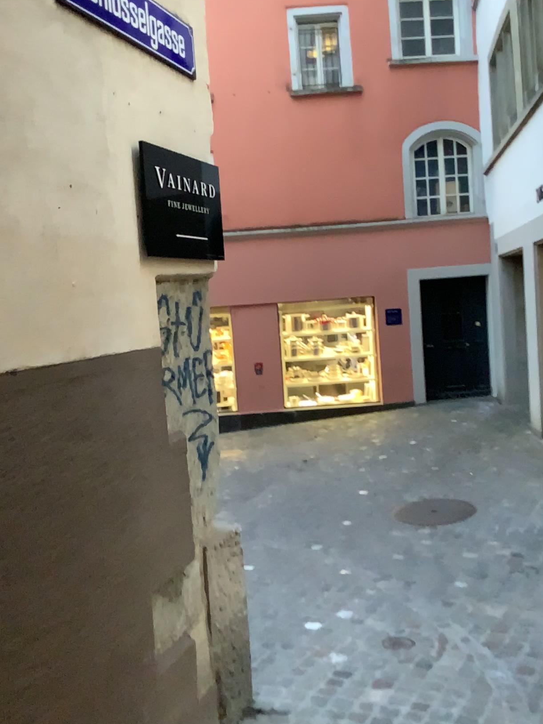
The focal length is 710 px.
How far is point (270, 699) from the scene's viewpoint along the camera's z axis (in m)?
3.28

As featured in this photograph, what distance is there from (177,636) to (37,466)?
1.08 m

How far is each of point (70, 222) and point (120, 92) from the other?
1.87 ft

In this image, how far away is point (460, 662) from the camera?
357 centimetres

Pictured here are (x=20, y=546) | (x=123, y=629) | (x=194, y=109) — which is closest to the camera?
(x=20, y=546)

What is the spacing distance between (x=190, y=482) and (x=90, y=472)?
24.9 inches

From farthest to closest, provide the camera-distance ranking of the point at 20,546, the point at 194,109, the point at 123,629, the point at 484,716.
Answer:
the point at 484,716 > the point at 194,109 > the point at 123,629 > the point at 20,546

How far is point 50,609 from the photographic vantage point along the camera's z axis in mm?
1972

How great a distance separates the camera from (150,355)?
2525 mm

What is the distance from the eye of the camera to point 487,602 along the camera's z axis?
4.28 m

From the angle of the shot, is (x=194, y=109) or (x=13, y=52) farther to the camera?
(x=194, y=109)

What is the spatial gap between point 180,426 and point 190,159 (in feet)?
3.44

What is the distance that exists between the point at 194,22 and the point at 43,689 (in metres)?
2.51

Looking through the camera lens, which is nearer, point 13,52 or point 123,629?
point 13,52

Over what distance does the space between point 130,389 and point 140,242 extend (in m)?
0.51

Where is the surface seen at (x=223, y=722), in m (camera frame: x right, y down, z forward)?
(-0.20, 1.51, 3.03)

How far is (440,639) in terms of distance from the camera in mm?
3847

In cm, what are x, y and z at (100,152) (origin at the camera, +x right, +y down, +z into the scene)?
(-55, -68, 227)

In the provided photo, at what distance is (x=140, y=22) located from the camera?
97.4 inches

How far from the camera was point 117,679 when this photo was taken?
2.26m

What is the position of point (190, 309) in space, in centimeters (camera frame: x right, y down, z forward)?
(-33, -21, 286)

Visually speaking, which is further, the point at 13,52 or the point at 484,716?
the point at 484,716

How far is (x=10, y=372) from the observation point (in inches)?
73.0
